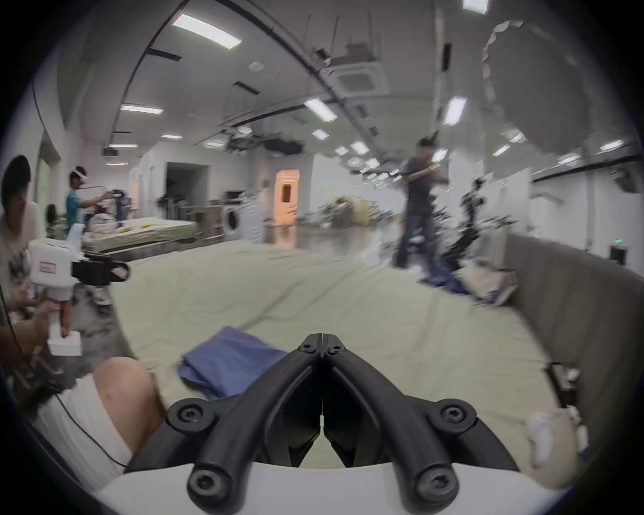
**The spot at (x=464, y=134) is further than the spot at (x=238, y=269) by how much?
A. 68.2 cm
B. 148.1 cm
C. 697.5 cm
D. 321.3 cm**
D

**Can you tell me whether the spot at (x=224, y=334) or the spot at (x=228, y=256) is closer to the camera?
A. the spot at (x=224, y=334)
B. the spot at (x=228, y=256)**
A

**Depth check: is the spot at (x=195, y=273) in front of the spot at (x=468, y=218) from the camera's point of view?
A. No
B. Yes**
B

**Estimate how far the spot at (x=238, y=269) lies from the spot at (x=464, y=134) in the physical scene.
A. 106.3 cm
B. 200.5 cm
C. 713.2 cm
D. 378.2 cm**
C

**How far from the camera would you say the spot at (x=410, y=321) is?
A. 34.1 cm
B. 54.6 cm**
B

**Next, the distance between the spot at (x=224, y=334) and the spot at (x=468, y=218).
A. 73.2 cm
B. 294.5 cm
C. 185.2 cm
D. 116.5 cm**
B

